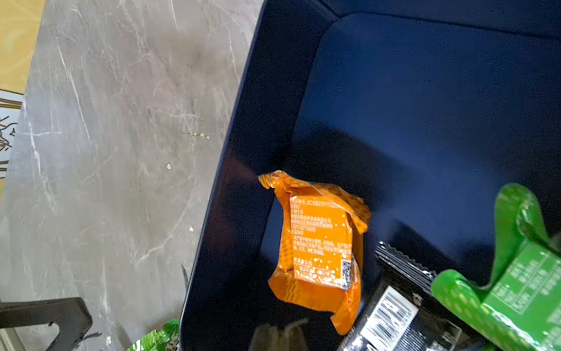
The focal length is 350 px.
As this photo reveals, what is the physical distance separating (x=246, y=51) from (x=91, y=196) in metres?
0.212

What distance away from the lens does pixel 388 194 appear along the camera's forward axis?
17.9 centimetres

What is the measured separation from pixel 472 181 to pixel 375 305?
69mm

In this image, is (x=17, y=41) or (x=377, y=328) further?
(x=17, y=41)

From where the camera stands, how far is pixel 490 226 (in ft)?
0.514

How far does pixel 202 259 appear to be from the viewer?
0.182 metres

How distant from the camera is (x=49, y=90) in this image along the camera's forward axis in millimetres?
381

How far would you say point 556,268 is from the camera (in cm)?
12.9

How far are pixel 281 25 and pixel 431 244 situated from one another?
0.121m

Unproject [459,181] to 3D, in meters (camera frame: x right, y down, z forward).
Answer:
(0.082, 0.002, 0.162)

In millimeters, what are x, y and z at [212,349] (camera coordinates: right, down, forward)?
(-37, 87, 194)

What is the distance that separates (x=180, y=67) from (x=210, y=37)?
35 mm

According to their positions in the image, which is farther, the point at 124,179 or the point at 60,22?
the point at 60,22

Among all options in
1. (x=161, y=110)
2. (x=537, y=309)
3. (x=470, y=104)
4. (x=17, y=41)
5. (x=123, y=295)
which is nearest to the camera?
(x=537, y=309)

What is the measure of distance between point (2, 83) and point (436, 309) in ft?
1.799

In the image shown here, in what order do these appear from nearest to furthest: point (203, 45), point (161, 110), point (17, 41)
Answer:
point (203, 45) < point (161, 110) < point (17, 41)

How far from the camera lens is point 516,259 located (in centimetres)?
13.7

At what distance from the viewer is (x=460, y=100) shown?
161 millimetres

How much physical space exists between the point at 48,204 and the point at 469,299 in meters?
0.407

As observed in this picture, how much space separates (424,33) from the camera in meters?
0.168

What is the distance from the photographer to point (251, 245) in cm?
21.3

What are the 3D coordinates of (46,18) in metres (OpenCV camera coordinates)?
(-0.277, -0.173, 0.387)

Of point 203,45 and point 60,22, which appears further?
point 60,22
